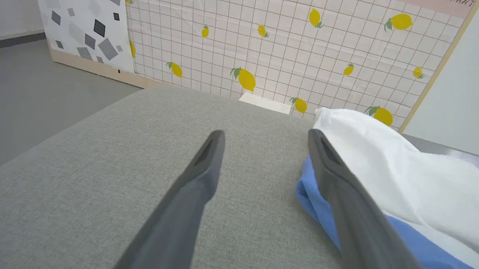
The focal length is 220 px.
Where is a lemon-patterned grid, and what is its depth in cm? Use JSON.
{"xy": [284, 37], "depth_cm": 83.4}
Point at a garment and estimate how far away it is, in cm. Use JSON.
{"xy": [416, 181], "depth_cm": 25.9}
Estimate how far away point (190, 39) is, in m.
0.934
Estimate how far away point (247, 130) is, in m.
0.349
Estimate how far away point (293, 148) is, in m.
0.328
